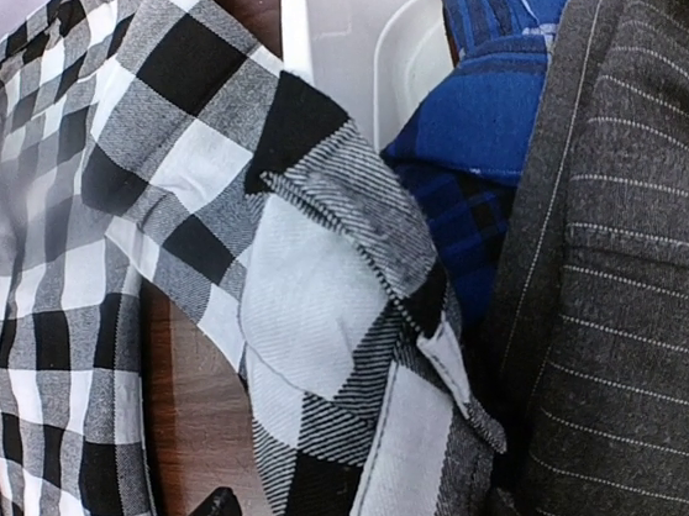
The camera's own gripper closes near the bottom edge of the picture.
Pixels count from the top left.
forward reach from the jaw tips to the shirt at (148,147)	12.9 centimetres.
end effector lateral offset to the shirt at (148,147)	10.4 centimetres left.
